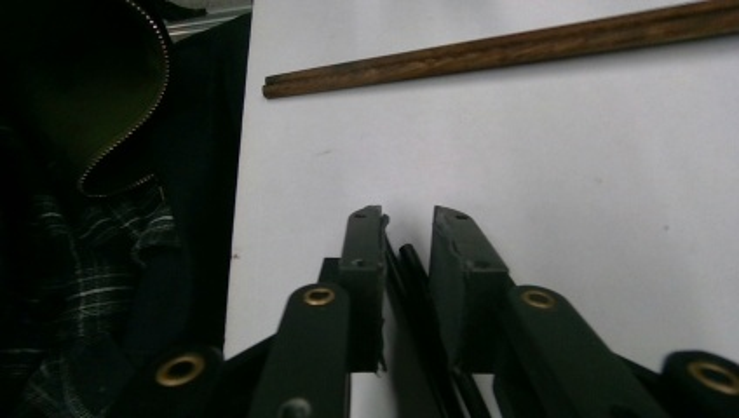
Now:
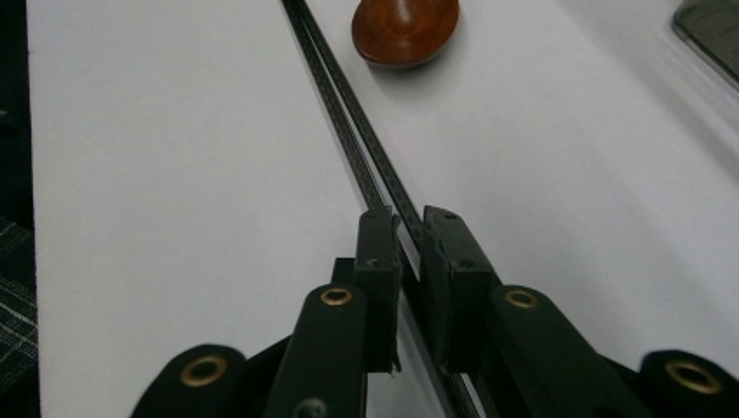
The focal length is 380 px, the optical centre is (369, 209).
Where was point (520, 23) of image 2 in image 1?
out of view
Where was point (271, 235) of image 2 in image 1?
out of view
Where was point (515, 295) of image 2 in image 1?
on the gripper
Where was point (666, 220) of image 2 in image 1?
out of view
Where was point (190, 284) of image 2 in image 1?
out of view
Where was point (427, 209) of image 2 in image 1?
on the gripper
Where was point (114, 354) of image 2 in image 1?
out of view
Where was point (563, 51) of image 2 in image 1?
out of view
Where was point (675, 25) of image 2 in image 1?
out of view
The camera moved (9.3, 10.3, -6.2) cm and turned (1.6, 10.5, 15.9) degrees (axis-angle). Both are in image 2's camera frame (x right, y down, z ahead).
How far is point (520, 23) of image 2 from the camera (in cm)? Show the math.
Match in image 1: out of view, so can't triangulate
Depth: about 16.4 cm
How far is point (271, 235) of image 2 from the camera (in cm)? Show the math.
Match in image 1: out of view, so can't triangulate
Depth: about 12.7 cm
